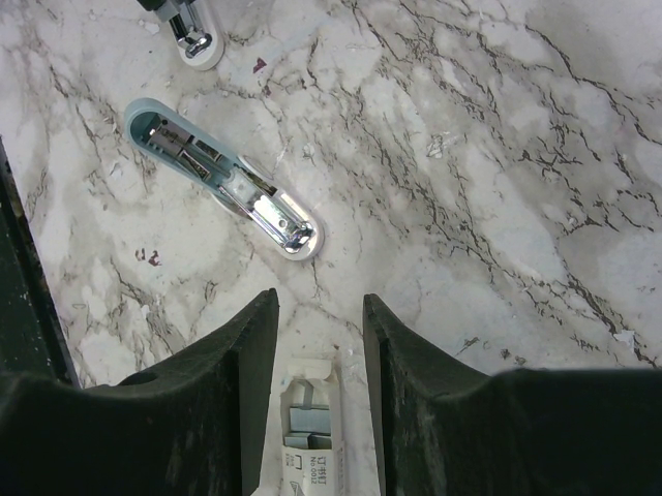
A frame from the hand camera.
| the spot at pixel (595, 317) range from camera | 7.2 inches |
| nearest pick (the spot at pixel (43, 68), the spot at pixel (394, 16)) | the spot at pixel (394, 16) |
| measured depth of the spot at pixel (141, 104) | 7.1 inches |
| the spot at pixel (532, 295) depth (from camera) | 7.5 inches |
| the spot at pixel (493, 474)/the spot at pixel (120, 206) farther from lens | the spot at pixel (120, 206) |
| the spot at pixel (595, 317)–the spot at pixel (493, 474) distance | 7.1 inches |
